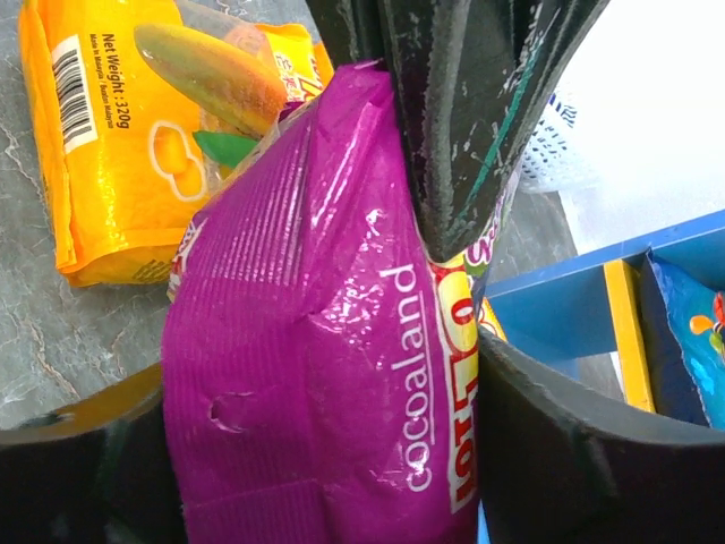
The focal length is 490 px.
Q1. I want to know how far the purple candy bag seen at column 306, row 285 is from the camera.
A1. 3.0 inches

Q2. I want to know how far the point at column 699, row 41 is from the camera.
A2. 22.8 inches

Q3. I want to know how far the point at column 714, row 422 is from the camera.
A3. 10.2 inches

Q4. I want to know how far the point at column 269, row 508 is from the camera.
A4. 3.3 inches

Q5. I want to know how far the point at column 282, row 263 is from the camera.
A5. 3.0 inches

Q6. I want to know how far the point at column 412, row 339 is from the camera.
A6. 3.3 inches

